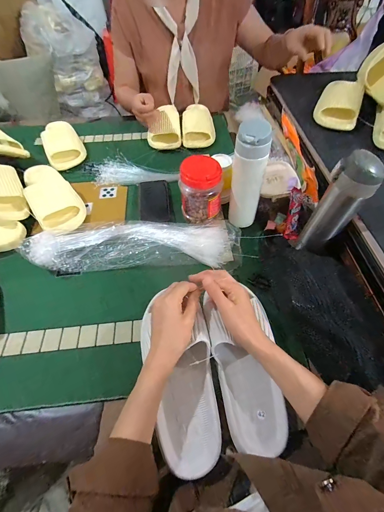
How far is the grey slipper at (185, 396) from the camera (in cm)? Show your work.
Opposite edges: (164, 289), (189, 480)
Actual size across the view ~ 29.2 cm
Size in the image = sqrt((189 - 164)**2 + (480 - 289)**2) = 193 px
Focal length ~ 250 px
Depth = focal length * actual size / size in the image = 250 * 29.2 / 193 = 37.8 cm
